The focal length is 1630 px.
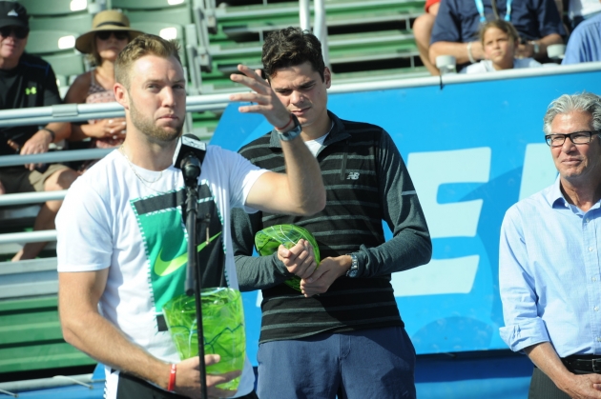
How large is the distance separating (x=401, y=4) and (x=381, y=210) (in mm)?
9411

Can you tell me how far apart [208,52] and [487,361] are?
6626 mm

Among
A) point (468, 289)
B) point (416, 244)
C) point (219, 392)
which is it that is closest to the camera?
point (219, 392)

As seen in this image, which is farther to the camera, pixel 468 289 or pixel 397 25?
pixel 397 25

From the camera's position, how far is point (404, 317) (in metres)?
8.62

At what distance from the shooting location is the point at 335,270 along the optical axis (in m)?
5.74

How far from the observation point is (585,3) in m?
12.9

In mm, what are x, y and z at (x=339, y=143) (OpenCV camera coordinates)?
(149, -217, 6285)

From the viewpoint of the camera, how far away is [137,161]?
488 centimetres

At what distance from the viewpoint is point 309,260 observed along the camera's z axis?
558cm

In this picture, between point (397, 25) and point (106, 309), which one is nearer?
point (106, 309)

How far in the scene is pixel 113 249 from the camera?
15.4 ft

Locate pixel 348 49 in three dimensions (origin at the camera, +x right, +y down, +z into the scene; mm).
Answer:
(455, -1424, 15398)

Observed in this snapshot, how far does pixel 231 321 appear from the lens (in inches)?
172

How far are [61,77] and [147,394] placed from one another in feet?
32.7

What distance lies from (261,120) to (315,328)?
10.9 feet

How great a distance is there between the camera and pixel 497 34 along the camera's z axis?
10.9 metres

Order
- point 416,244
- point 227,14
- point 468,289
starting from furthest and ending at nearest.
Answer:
point 227,14
point 468,289
point 416,244

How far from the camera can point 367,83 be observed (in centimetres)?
915

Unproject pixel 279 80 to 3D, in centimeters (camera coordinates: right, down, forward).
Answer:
(-8, -46, 624)

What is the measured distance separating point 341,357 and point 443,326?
2.76 metres

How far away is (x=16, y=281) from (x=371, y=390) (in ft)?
15.0

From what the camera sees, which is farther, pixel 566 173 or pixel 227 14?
pixel 227 14
